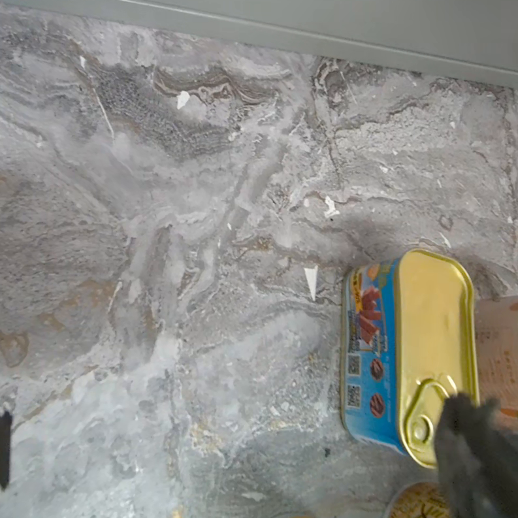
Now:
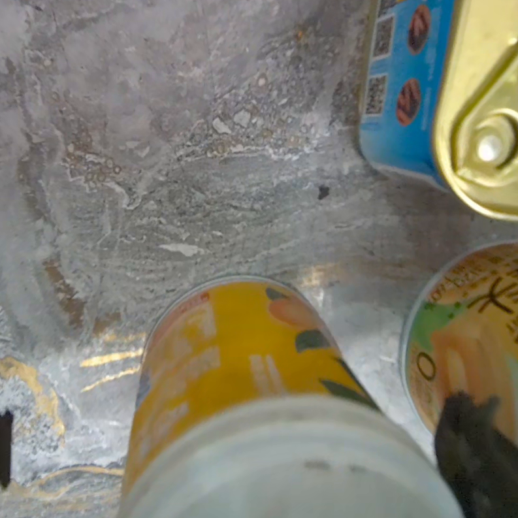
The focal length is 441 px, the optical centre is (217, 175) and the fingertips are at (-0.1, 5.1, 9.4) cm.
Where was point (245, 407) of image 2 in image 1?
out of view
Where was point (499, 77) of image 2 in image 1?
[417, 399]
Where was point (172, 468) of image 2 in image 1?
out of view
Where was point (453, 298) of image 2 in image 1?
out of view
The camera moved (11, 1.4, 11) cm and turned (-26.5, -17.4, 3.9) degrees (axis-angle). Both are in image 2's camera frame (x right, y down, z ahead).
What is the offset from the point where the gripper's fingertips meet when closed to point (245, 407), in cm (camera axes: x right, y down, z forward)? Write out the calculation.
Same point in image 1: out of view, so can't triangulate
Depth by eye: about 7.8 cm
Right of the camera: about 0.5 cm
Down from the camera: about 3.8 cm
Offset = (right, down, depth) - fingertips = (0.5, 3.8, 7.8) - (-0.1, 5.1, 9.4) = (0.6, -1.3, -1.6) cm
Between the fingers? no
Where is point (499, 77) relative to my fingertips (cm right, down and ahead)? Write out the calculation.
Same point in image 1: (417, 399)
Lens distortion: small, but non-square pixels can throw off triangulation
Depth by eye: about 9.0 cm
Right of the camera = (x - centre x) * depth / focal length = (499 - 217) * 9.0 / 441 = 5.8 cm
Down from the camera = (y - centre y) * depth / focal length = (77 - 175) * 9.0 / 441 = -2.0 cm
Offset = (right, down, depth) - fingertips = (5.8, -2.0, 9.0) - (-0.1, 5.1, 9.4) = (5.9, -7.1, -0.4) cm
Between the fingers? no
